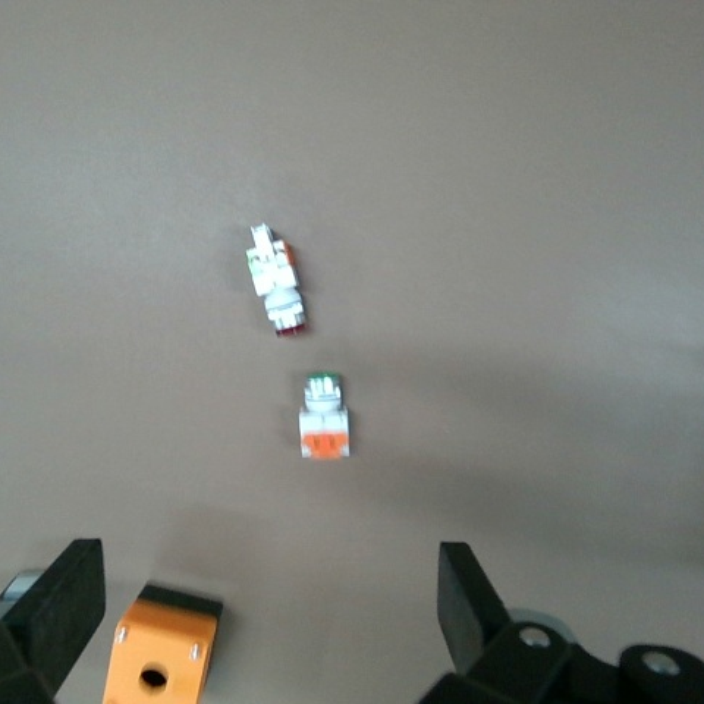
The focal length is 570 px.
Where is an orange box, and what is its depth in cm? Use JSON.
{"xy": [160, 656], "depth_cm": 42.6}
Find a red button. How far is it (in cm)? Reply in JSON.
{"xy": [277, 277], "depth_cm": 42.0}
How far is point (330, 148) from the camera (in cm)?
43.9
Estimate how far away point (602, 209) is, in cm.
43.2
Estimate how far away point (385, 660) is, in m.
0.482
